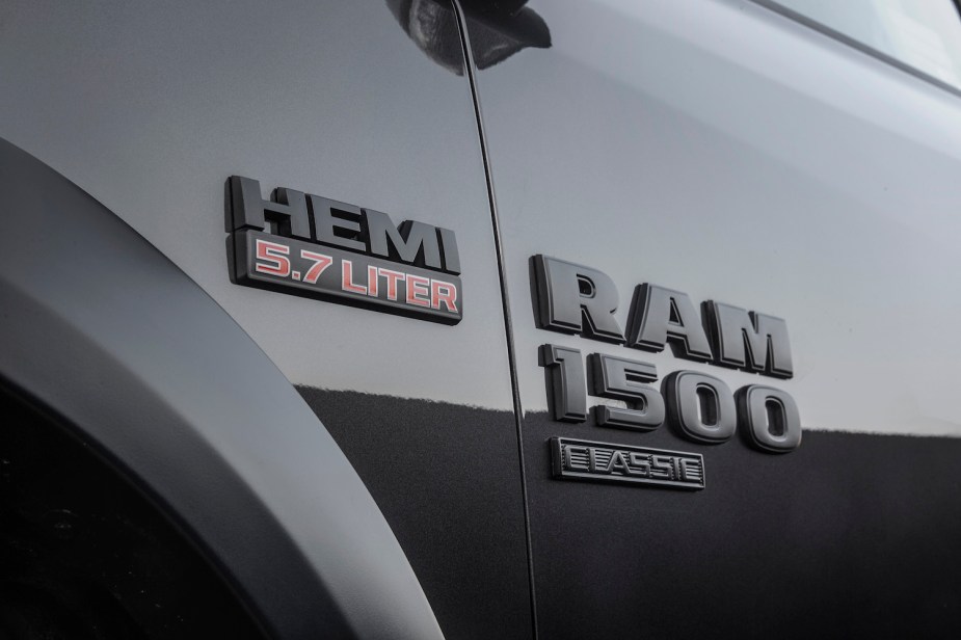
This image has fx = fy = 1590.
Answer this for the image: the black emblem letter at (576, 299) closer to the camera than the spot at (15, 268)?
no
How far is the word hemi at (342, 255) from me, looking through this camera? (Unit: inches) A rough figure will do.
roughly 42 in
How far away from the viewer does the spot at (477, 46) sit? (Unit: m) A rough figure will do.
roughly 1.20 m
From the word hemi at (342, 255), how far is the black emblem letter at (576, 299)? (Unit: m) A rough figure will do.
roughly 0.20 m
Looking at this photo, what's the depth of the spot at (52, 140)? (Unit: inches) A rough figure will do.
roughly 39 in
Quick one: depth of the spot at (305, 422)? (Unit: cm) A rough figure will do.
roughly 102 cm
